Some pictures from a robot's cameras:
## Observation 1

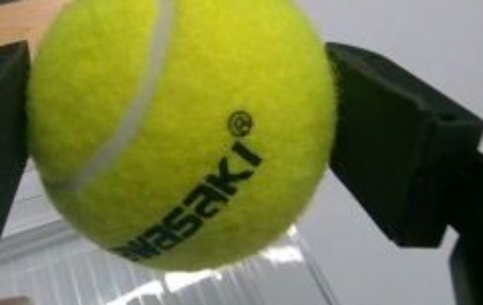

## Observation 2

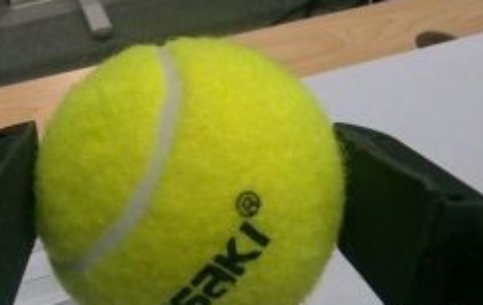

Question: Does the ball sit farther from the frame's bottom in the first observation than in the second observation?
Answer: yes

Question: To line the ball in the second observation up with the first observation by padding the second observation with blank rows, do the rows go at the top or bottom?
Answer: bottom

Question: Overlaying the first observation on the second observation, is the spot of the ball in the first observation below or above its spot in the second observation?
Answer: above

